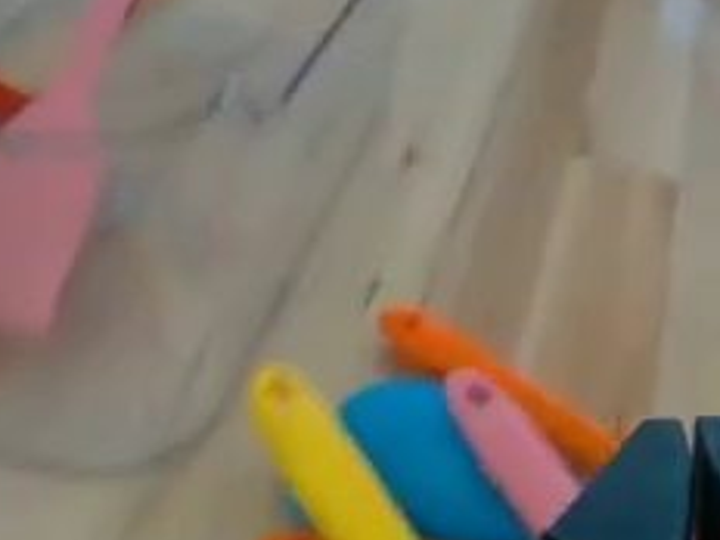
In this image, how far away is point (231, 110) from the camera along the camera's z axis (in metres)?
0.400

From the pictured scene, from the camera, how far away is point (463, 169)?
0.382 meters

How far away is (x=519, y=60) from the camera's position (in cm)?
44.7

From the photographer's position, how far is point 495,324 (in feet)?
1.046

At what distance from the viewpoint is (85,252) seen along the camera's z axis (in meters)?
0.336

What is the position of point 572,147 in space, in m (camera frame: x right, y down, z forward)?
(0.085, -0.050, 0.398)

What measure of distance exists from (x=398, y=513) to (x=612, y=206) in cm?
16.6

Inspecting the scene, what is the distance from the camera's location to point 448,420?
0.867 ft

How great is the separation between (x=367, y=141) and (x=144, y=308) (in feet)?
0.375

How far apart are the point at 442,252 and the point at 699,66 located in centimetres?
19.6

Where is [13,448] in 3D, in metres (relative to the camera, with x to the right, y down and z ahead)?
(-0.084, 0.045, 0.278)

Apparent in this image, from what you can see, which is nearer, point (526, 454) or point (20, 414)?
point (526, 454)

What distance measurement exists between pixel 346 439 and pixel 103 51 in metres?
0.148

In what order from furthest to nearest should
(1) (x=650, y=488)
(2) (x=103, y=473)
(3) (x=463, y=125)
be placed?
(3) (x=463, y=125), (2) (x=103, y=473), (1) (x=650, y=488)

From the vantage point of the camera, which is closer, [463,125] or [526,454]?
[526,454]

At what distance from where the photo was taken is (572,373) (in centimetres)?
30.3

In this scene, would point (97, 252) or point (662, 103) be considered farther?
point (662, 103)

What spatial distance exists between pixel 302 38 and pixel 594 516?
39.0cm

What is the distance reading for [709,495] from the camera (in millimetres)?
83

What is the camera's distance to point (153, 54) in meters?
0.427

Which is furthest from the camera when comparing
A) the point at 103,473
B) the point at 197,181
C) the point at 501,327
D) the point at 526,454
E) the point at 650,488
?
the point at 197,181

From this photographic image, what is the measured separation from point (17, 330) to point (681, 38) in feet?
1.096

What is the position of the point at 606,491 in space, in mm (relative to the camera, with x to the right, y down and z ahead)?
(20, 18, 81)
